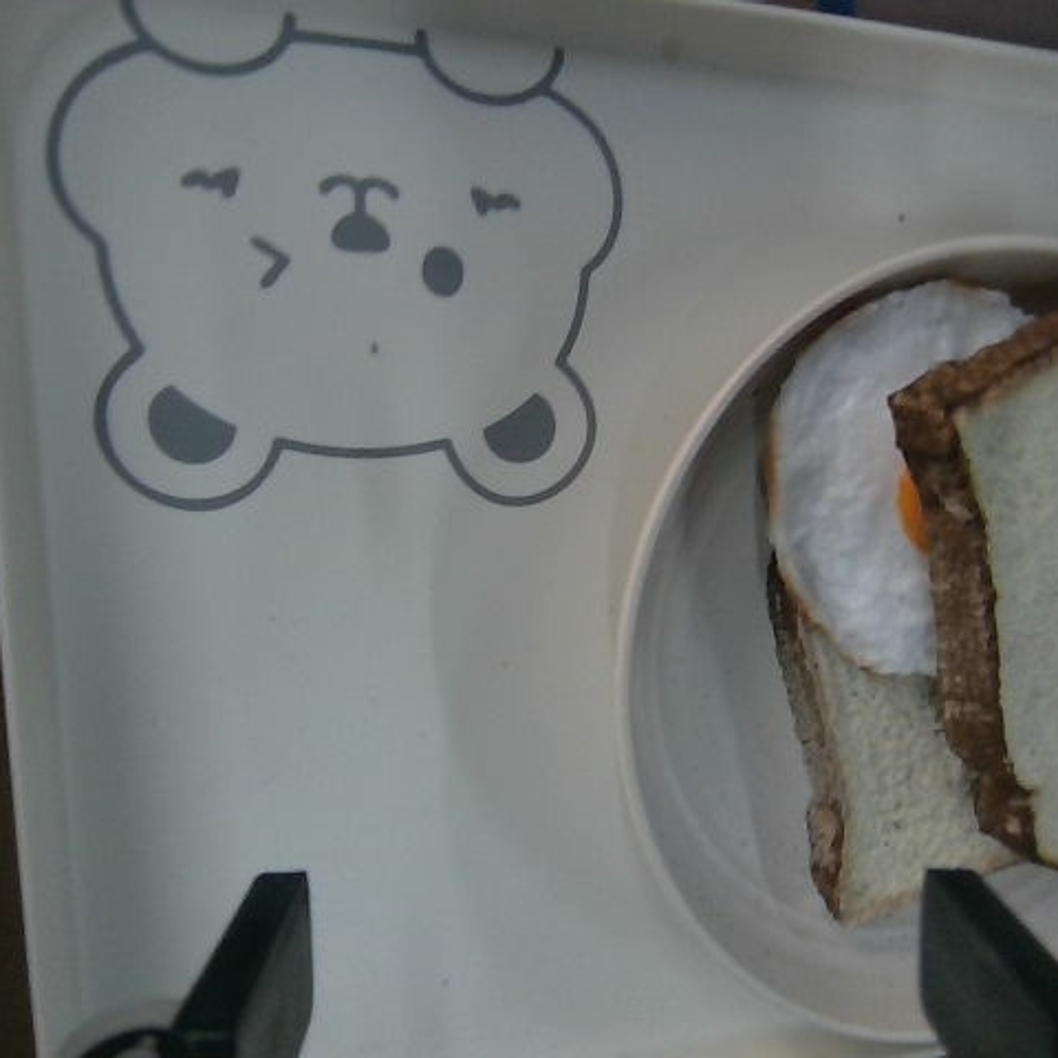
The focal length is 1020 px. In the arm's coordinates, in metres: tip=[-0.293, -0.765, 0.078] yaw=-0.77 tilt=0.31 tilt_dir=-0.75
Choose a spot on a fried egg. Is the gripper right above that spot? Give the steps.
Fried egg: pixel (856, 510)
Where the gripper would land: (476, 746)
Gap right in the image ≈ 0.079 m
Gap up in the image ≈ 0.054 m
Image right, in the arm's axes = (cos(yaw), sin(yaw)) = (cos(-0.77), sin(-0.77)) = (0.718, -0.696)
Image up, in the arm's axes = (-sin(yaw), cos(yaw)) = (0.696, 0.718)
Move = gap right * image right + gap up * image up = 0.079 * (0.718, -0.696) + 0.054 * (0.696, 0.718) = (0.094, -0.016) m
New position = tip + move = (-0.293, -0.765) + (0.094, -0.016) = (-0.199, -0.781) m
Length of the move = sqrt(0.094^2 + (-0.016)^2) = 0.095 m
Lined up (within 0.02 m)? 0.095 >= 0.02, so no
